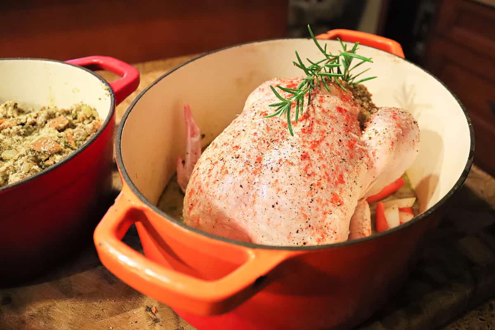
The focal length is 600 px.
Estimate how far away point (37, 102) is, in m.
0.651
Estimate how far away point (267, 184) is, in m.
0.506
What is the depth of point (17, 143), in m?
0.573
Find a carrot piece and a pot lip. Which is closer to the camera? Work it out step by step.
Carrot piece: at (386, 191), depth ≈ 62.7 cm
Pot lip: at (288, 248), depth ≈ 41.4 cm
Depths: 41.4 < 62.7
Closer to the camera: pot lip
